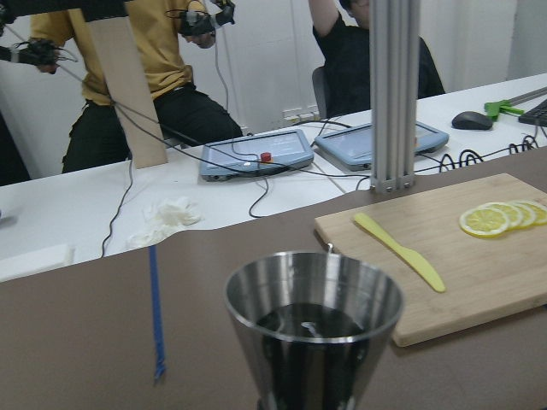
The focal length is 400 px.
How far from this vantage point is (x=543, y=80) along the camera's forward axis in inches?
57.82

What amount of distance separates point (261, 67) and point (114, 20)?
1533mm

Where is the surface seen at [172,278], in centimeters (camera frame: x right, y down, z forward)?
(-12.8, 9.0, 50.1)

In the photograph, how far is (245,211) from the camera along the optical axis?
2.775 feet

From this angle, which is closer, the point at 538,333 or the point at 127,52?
the point at 538,333

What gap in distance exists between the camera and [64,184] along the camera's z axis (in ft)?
3.30

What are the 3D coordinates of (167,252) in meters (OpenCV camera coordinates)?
(-0.148, 0.062, 0.550)

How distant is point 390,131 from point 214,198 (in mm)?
418

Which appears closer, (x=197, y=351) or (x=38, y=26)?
(x=197, y=351)

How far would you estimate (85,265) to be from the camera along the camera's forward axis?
0.53m

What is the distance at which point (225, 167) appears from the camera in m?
1.00

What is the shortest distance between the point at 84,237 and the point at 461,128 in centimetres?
100.6

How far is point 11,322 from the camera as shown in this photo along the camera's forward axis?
446 millimetres

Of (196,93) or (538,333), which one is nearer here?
(538,333)

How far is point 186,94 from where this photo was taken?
140.3cm

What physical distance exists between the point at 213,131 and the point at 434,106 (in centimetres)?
74.0

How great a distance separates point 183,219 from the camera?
793 millimetres
